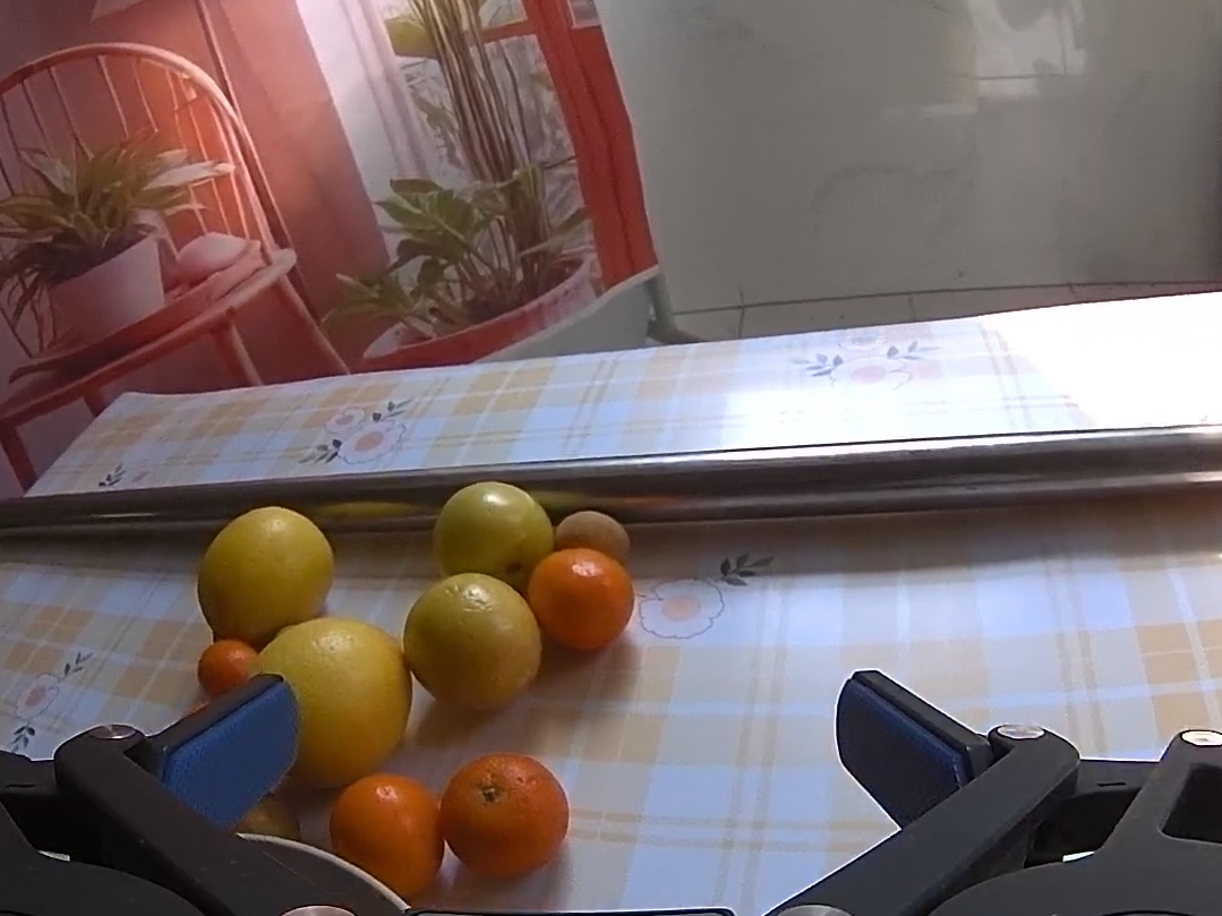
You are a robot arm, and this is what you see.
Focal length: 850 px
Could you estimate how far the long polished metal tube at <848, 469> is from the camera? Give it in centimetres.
Roughly 30.7 centimetres.
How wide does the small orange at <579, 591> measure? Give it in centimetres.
My estimate is 3.5 centimetres.
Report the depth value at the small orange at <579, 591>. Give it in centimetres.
28.8 centimetres from the camera.
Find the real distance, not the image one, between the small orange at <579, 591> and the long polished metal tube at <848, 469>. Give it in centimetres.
About 11.2 centimetres, straight-line.
